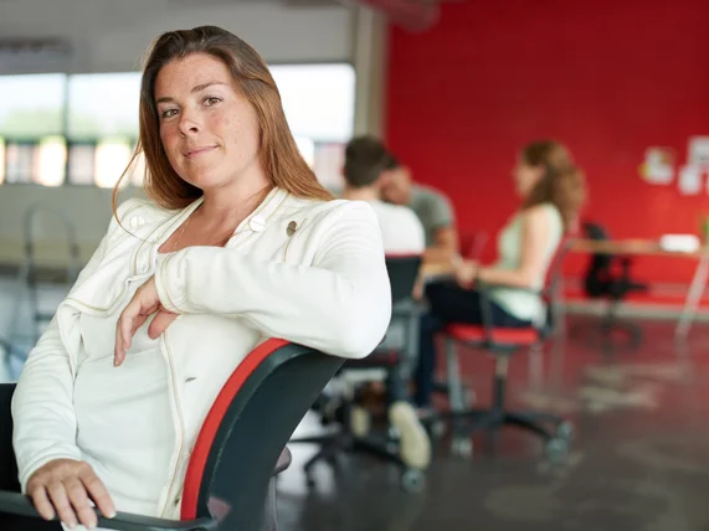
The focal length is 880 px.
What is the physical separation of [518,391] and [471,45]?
221 inches

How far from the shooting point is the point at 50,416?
4.18 ft

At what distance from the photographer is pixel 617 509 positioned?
3211mm

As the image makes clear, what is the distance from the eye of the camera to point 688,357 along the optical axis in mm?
6908

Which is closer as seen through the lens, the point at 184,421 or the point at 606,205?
the point at 184,421

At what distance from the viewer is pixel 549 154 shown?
412cm

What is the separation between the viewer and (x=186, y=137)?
52.8 inches

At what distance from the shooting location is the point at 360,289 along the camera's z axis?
1167 millimetres

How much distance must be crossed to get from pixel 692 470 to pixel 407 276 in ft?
5.00

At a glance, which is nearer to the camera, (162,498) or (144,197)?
(162,498)

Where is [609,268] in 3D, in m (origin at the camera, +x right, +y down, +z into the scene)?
(2.31, 0.03, 7.99)

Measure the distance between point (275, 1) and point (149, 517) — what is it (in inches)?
151

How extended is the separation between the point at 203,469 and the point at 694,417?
14.0 feet

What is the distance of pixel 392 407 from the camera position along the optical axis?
3639 mm

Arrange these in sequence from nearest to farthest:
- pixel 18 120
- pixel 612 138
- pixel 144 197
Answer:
pixel 144 197 < pixel 18 120 < pixel 612 138

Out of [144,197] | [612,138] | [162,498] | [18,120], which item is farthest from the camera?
[612,138]

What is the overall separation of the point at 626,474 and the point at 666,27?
7019 millimetres

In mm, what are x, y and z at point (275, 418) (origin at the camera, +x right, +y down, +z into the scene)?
(-103, 199, 1142)

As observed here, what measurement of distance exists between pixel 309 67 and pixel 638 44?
539 centimetres

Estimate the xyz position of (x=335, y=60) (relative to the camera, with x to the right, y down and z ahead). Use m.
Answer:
(-0.13, -1.48, 6.36)

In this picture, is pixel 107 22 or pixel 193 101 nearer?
pixel 193 101

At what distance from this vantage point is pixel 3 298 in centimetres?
295

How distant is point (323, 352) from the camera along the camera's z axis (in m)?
1.15
